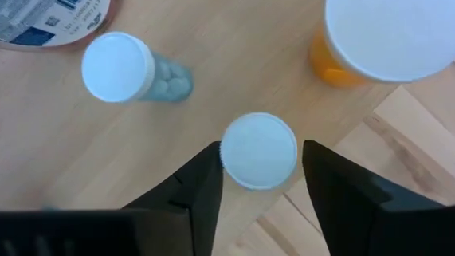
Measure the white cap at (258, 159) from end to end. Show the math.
Actual size ~ 2.7 cm
Edge pixels: (258, 112), (258, 189)
Size in pixels = 189 - 112 = 77 px
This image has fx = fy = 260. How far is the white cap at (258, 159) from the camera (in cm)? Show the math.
Depth = focal length * actual size / size in pixels = 260 * 2.7 / 77 = 9.1 cm
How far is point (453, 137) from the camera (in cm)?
26.7
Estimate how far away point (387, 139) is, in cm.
27.5
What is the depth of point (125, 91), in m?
0.094
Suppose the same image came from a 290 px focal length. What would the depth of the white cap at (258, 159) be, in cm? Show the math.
Depth = focal length * actual size / size in pixels = 290 * 2.7 / 77 = 10.2 cm
